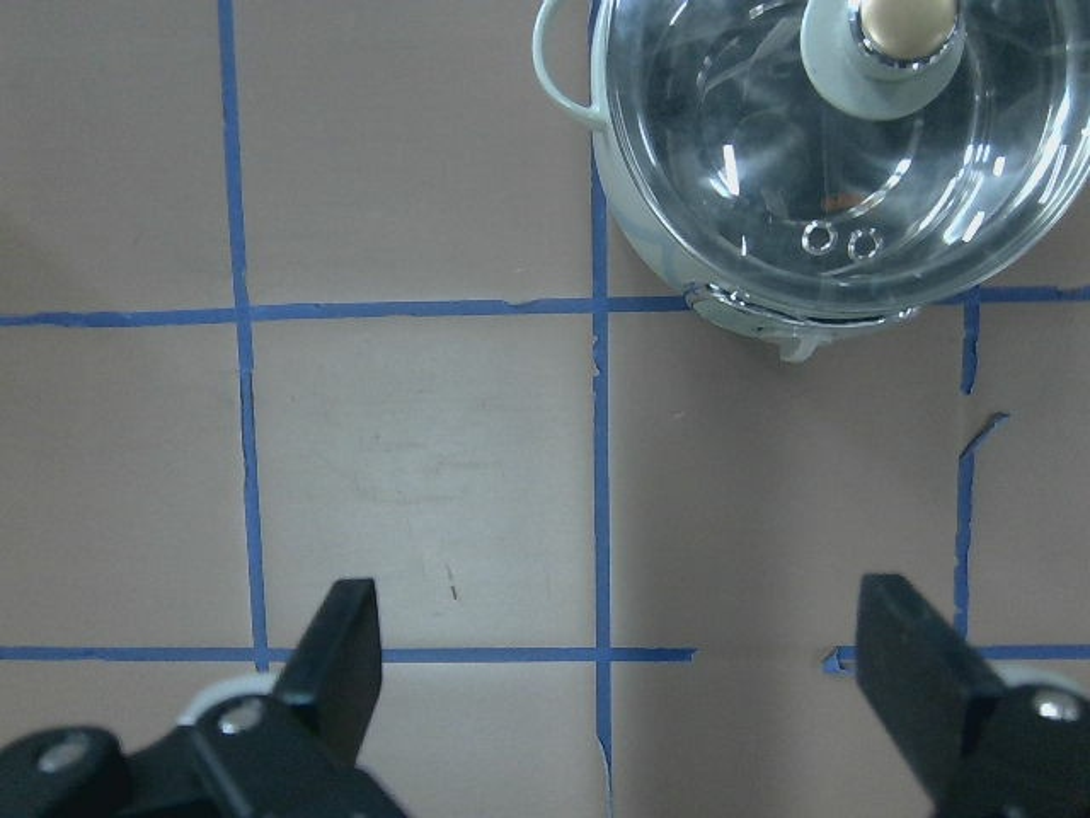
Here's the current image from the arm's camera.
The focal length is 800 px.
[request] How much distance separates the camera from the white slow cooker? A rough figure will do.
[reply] 46cm
